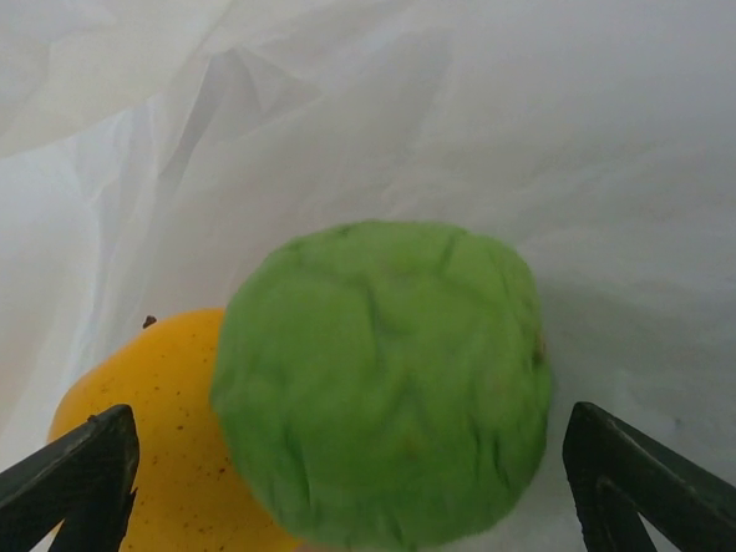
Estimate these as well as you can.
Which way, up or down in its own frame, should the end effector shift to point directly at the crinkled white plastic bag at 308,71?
Up.
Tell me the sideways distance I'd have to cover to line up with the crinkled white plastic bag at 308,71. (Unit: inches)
Left: 0.8 in.
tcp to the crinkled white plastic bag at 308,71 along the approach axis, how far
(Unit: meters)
Roughly 0.165 m.
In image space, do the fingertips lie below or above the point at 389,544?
Above.
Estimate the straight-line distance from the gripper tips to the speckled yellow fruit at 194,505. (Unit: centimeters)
Roughly 4.3 cm.
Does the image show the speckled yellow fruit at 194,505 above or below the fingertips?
Below.
